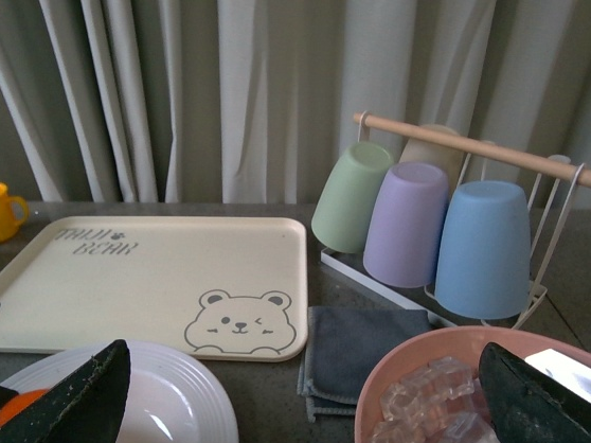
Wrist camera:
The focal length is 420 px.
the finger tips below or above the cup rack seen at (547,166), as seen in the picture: Below.
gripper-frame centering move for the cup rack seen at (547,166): Right 22.9 centimetres, down 4.1 centimetres.
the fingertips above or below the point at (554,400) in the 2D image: Above.
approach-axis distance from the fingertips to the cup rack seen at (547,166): 27.6 centimetres.
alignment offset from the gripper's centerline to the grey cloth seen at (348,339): Right 6.7 centimetres, down 20.0 centimetres.
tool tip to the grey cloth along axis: 23.7 centimetres.
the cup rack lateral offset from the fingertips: Right 22.9 centimetres.
